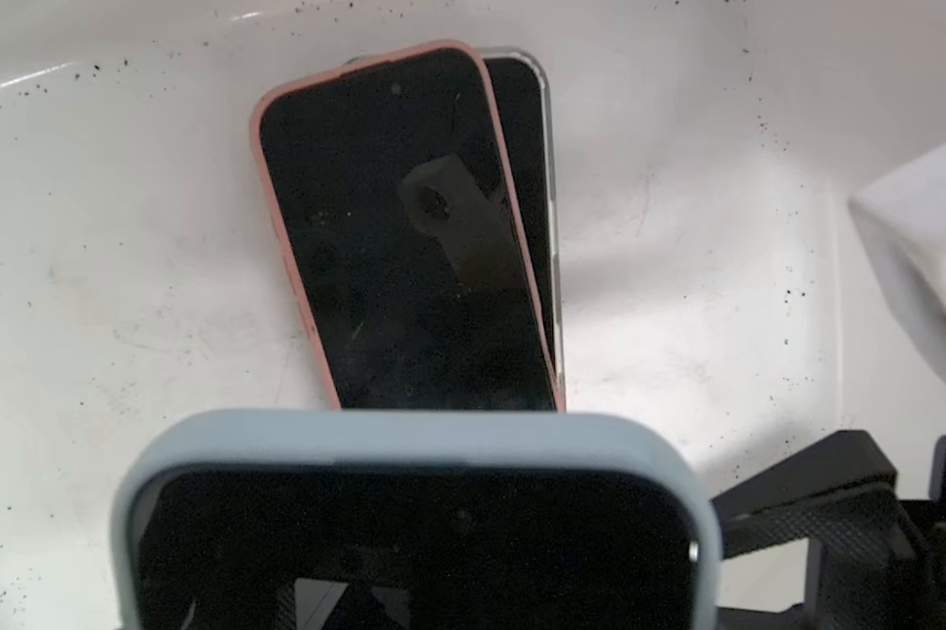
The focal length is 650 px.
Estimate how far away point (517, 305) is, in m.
0.208
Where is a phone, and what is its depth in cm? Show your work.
Pixel: (377, 141)
Opposite edges: (288, 272), (518, 220)
Size in the image = sqrt((518 - 288)**2 + (272 - 220)**2) = 236 px
Real size ~ 7.3 cm
Distance from the camera = focal length * real size / size in the image = 650 * 7.3 / 236 = 20.1 cm
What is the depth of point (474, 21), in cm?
21.8
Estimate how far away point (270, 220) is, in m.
0.207
